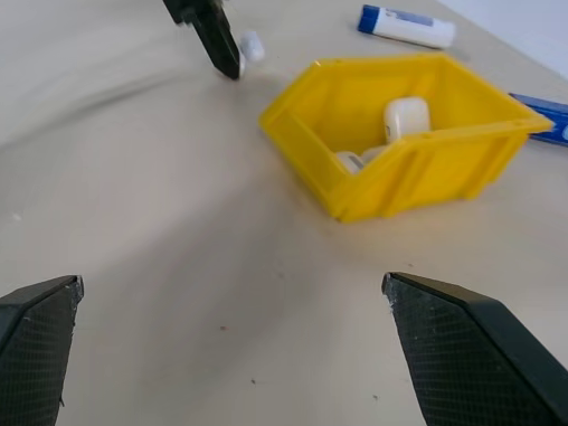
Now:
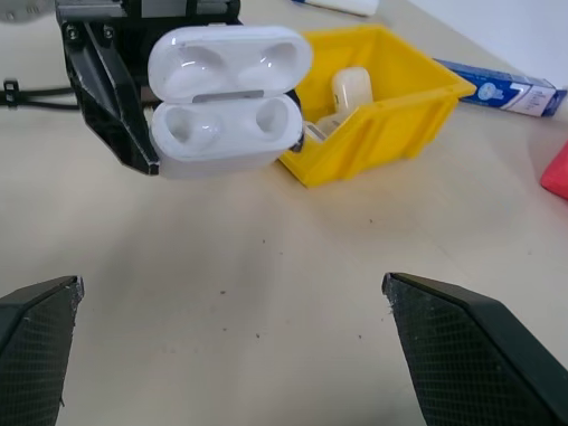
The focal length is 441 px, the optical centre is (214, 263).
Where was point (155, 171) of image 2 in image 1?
moved
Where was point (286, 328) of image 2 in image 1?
[287, 375]
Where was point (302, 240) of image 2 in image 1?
[324, 279]
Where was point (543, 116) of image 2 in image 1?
out of view
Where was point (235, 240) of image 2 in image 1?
[248, 272]
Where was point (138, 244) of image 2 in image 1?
[143, 265]
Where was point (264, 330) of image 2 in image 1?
[261, 374]
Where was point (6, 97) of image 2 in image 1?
moved
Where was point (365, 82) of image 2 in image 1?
[422, 113]
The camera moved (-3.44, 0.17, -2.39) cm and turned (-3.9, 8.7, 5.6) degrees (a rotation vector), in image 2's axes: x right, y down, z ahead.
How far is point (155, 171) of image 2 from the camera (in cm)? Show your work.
Same point in image 1: it moved, so can't triangulate
Estimated depth ≈ 15.1 cm
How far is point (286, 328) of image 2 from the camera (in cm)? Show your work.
Same point in image 1: (287, 375)
Lens distortion: small
Corrected for the turn = (287, 375) rotated by (3.9, -8.7, -5.6) degrees = (228, 338)
Shift in x = 228 − 286 = -58 px
Pixels from centre = 228 − 214 = 14 px
Depth = (focal length × move right − pixels from centre × move ahead) ÷ shift = (441 × (-3.44) − 14 × (-2.39)) ÷ (-58) = (-1517.04 − (-33.46)) ÷ (-58) = -1483.58 ÷ (-58) = 25.6 cm
